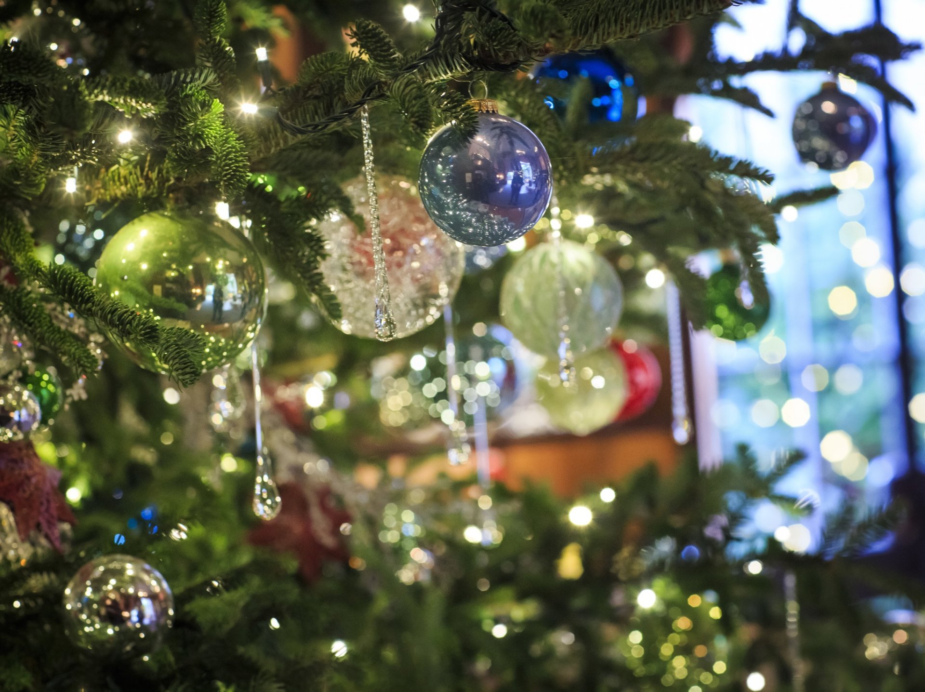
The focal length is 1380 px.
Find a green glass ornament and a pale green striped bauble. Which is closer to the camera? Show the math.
Green glass ornament: pixel (187, 281), depth: about 81.2 cm
Pale green striped bauble: pixel (574, 301), depth: about 102.7 cm
Compare the depths: 81.2 < 102.7
Closer: green glass ornament
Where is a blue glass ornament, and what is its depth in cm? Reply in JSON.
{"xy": [486, 182], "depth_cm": 76.5}
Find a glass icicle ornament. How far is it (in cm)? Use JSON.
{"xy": [376, 237], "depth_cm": 79.3}
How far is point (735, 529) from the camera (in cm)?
129.4
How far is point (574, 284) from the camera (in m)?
1.027
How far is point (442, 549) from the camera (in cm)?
138.8
